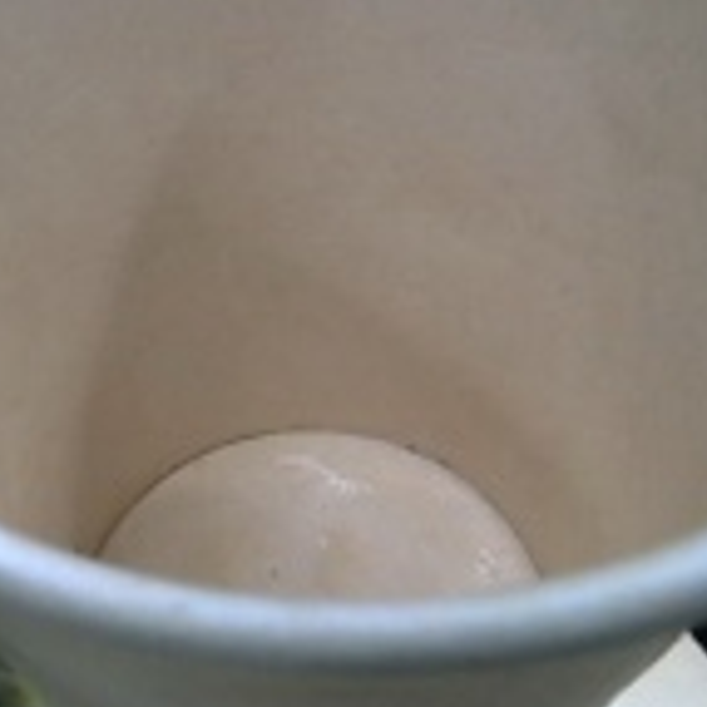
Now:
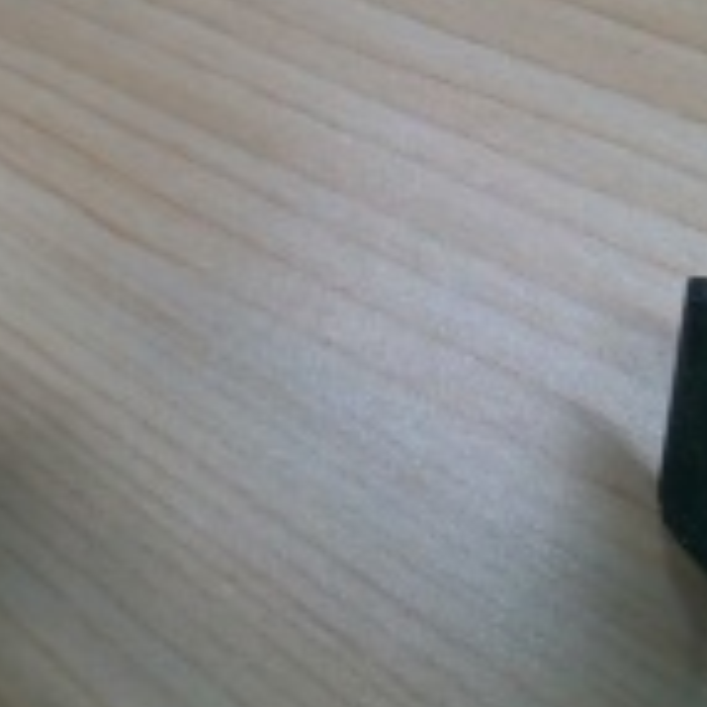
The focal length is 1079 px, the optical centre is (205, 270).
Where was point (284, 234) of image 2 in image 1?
out of view
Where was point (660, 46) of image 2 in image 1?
out of view
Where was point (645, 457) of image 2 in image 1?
out of view
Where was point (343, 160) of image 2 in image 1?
out of view
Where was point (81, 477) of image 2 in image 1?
out of view
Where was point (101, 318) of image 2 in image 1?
out of view
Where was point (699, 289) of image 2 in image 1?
out of view
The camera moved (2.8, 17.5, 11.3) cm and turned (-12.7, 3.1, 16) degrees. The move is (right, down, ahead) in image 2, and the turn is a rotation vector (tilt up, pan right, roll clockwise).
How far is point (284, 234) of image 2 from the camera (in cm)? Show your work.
Same point in image 1: out of view, so can't triangulate
Estimated depth ≈ 12.0 cm
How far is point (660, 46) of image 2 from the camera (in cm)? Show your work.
Same point in image 1: out of view, so can't triangulate
Estimated depth ≈ 13.3 cm
